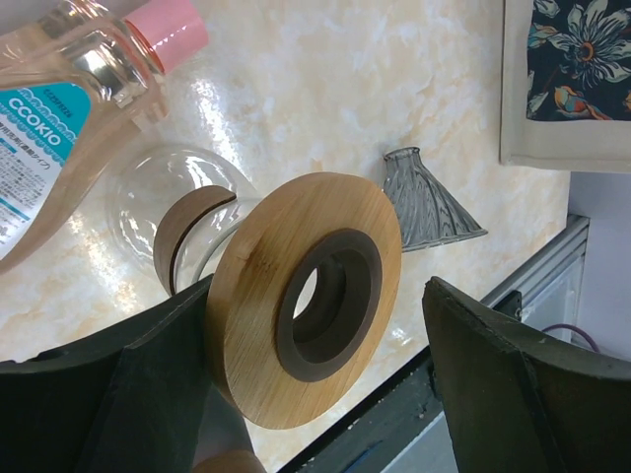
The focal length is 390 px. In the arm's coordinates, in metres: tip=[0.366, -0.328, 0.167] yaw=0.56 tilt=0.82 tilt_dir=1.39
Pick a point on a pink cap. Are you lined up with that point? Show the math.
Pink cap: at (172, 27)
Spot straight below the gripper: (198, 214)
Gap right in the picture ≈ -0.019 m
Gap up in the picture ≈ 0.106 m
Picture right, in the arm's axes = (cos(yaw), sin(yaw)) = (cos(0.56), sin(0.56)) = (0.847, 0.531)
Picture up, in the arm's axes = (-sin(yaw), cos(yaw)) = (-0.531, 0.847)
Move = gap right × picture right + gap up × picture up = -0.019 × (0.847, 0.531) + 0.106 × (-0.531, 0.847) = (-0.072, 0.080) m
Goal = tip + move = (0.366, -0.328) + (-0.072, 0.080) = (0.294, -0.248) m
Length of the move = √((-0.072)² + 0.080²) = 0.108 m
Lined up (within 0.02 m)? 0.108 ≥ 0.02, so no
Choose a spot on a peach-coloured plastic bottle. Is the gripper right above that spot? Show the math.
Peach-coloured plastic bottle: at (82, 71)
Spot straight below the gripper: (198, 214)
Gap right in the picture ≈ -0.061 m
Gap up in the picture ≈ 0.083 m
Picture right, in the arm's axes = (cos(yaw), sin(yaw)) = (cos(0.56), sin(0.56)) = (0.847, 0.531)
Picture up, in the arm's axes = (-sin(yaw), cos(yaw)) = (-0.531, 0.847)
Move = gap right × picture right + gap up × picture up = -0.061 × (0.847, 0.531) + 0.083 × (-0.531, 0.847) = (-0.096, 0.038) m
Goal = tip + move = (0.366, -0.328) + (-0.096, 0.038) = (0.270, -0.290) m
Length of the move = √((-0.096)² + 0.038²) = 0.103 m
Lined up (within 0.02 m)? 0.103 ≥ 0.02, so no
